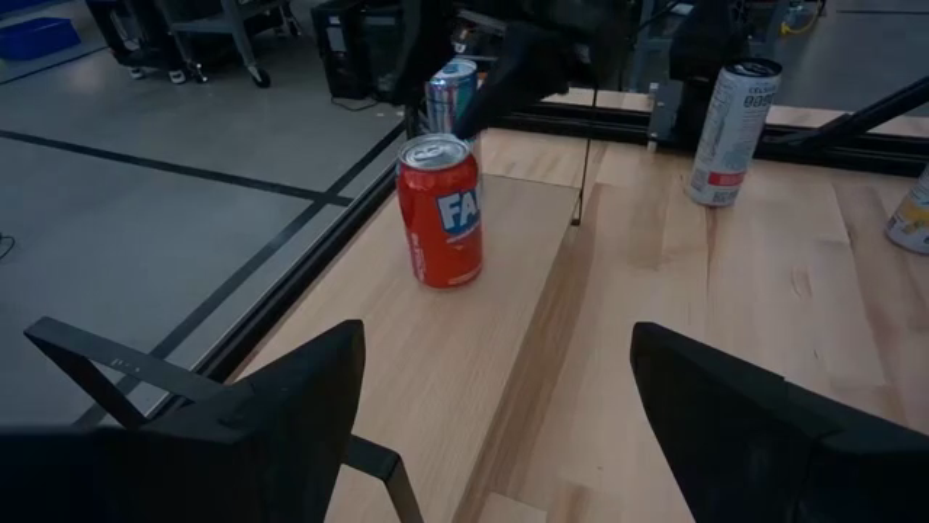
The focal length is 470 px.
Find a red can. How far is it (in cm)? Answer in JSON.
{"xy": [437, 176], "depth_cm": 35.6}
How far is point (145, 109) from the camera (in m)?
3.374
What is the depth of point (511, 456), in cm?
34.8
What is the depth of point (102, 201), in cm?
246.7
